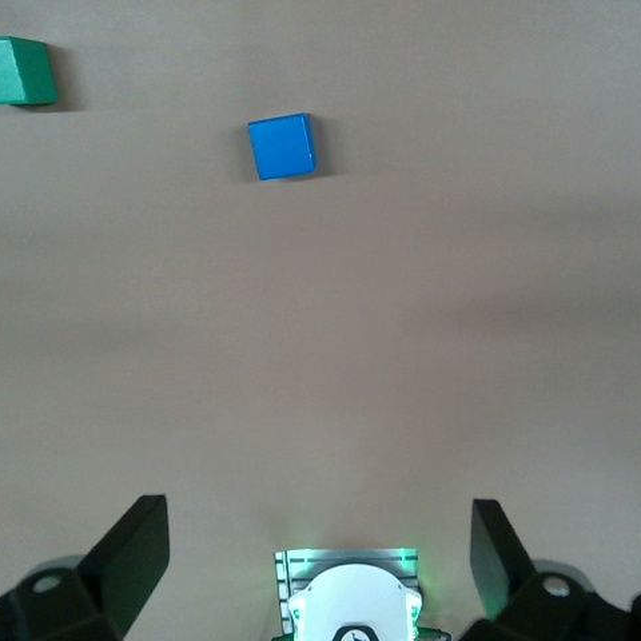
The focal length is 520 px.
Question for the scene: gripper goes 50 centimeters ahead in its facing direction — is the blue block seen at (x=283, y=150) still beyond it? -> No
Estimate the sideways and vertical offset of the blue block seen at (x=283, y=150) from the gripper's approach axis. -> Left 54 millimeters, up 177 millimeters
